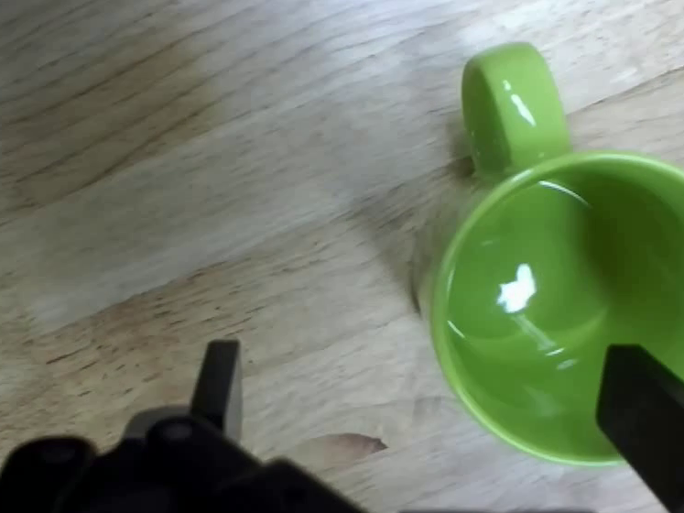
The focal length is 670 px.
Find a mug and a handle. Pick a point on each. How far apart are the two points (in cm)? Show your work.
Mug: at (585, 255), depth ≈ 26.0 cm
Handle: at (512, 108), depth ≈ 19.0 cm
Gap across the image ≈ 6.3 cm
Depth gap = 26.0 - 19.0 = 7.0 cm
Total distance = √(gap across the image² + depth gap²) = √(6.3² + 7.0²) = 9.4 cm
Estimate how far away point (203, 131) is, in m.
0.277
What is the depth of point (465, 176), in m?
0.269
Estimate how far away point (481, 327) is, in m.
0.269
